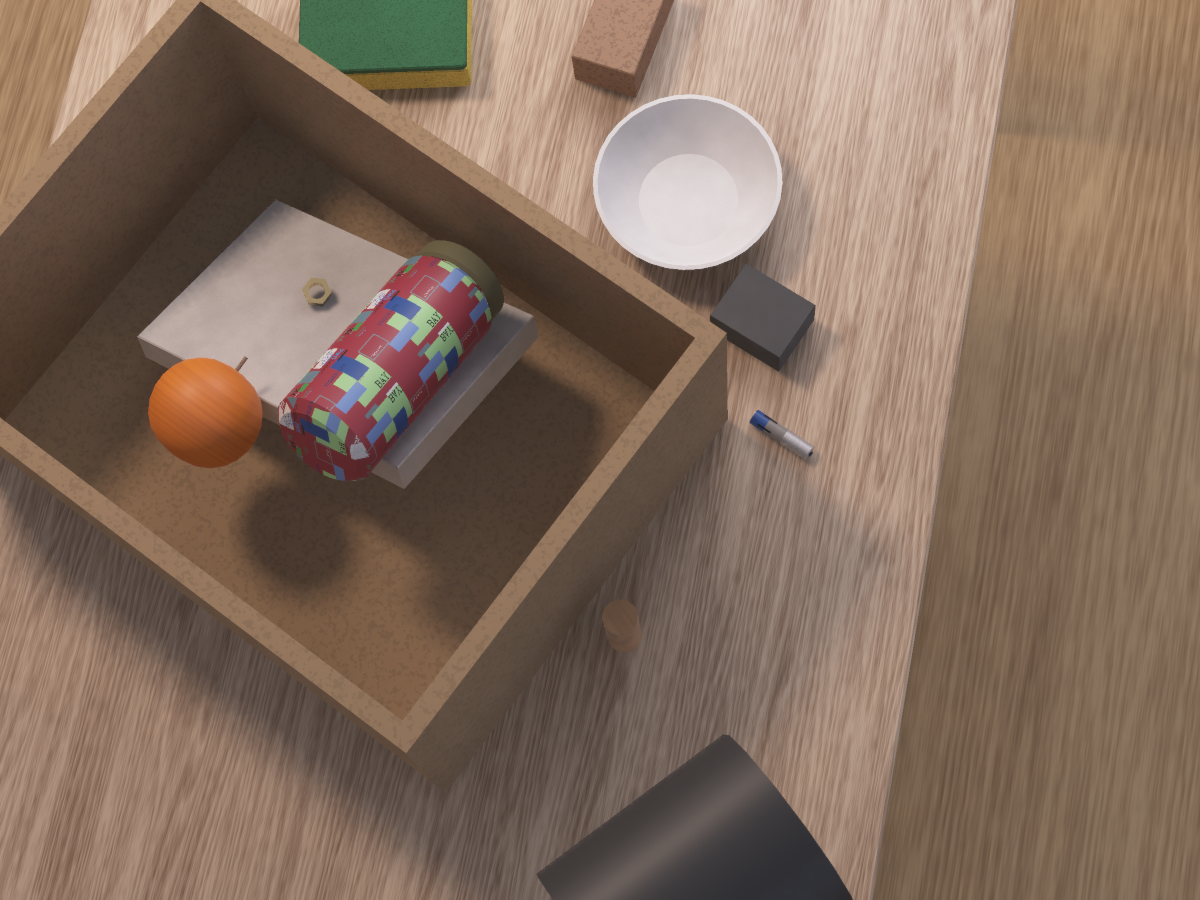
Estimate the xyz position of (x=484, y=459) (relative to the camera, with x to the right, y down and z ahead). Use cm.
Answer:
(-7.5, 0.6, 141.6)

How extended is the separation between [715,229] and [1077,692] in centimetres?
77.5

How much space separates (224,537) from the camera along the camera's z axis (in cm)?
141.2

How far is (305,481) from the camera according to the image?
4.657ft

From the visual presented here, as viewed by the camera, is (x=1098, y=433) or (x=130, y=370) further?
(x=1098, y=433)

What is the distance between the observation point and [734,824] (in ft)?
3.100

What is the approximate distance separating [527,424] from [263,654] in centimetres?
22.5

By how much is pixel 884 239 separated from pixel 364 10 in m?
0.384

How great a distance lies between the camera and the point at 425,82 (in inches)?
58.51

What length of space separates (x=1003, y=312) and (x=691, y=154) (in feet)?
2.447

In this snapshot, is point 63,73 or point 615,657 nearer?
point 615,657

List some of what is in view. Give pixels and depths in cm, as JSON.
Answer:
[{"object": "block", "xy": [763, 317], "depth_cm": 140.4}, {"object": "nut", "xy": [314, 283], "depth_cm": 138.3}]

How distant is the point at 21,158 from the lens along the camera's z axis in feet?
7.350

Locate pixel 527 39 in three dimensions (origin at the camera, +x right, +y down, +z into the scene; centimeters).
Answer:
(-5.0, -28.3, 150.2)

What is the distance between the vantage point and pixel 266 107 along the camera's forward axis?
4.774 feet

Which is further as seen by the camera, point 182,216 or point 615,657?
point 182,216

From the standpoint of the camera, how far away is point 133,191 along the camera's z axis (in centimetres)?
140.7

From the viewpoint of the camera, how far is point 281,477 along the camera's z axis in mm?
1421
